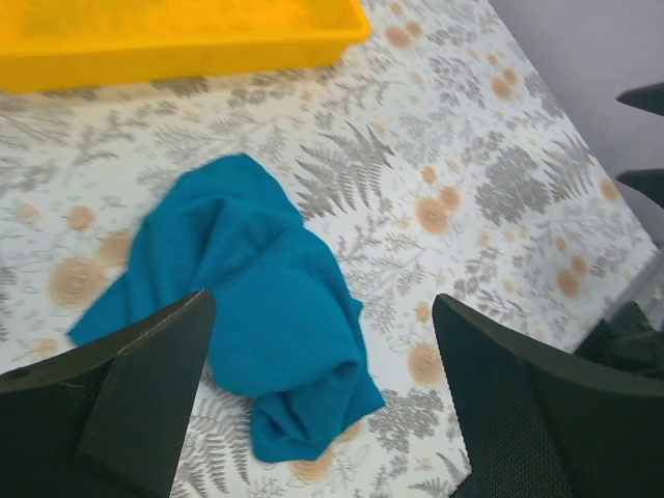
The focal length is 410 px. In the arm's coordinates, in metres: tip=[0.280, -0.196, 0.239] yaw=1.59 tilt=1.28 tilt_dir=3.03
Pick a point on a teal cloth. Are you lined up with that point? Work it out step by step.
Teal cloth: at (226, 233)
Where the gripper would land, going straight down: (232, 355)
Gap right in the image ≈ -0.013 m
Gap up in the image ≈ 0.089 m
Image right, in the arm's axes = (cos(yaw), sin(yaw)) = (cos(1.59), sin(1.59)) = (-0.019, 1.000)
Image up, in the arm's axes = (-sin(yaw), cos(yaw)) = (-1.000, -0.019)
Move = gap right * image right + gap up * image up = -0.013 * (-0.019, 1.000) + 0.089 * (-1.000, -0.019) = (-0.089, -0.015) m
Goal = tip + move = (0.280, -0.196) + (-0.089, -0.015) = (0.191, -0.211) m
Length of the move = sqrt((-0.089)^2 + (-0.015)^2) = 0.090 m
Lined up (within 0.02 m)? 0.090 >= 0.02, so no
